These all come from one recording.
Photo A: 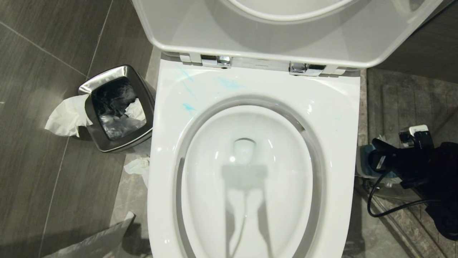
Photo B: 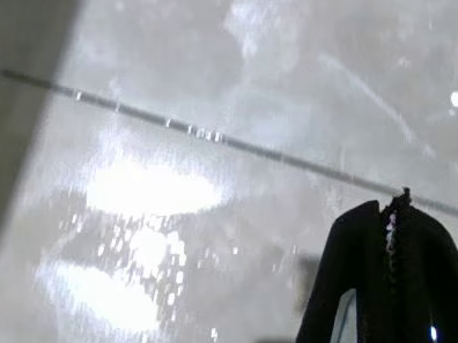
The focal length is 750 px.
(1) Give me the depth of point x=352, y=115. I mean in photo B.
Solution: about 36.8 centimeters
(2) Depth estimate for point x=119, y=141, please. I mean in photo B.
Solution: about 32.8 centimeters
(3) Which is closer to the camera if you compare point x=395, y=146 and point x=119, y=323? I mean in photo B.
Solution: point x=119, y=323
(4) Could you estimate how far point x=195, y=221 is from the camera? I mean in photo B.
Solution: about 31.7 centimeters
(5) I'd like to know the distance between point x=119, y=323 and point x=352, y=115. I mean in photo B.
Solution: about 15.1 centimeters
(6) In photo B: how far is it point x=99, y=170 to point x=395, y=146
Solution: about 14.0 centimeters
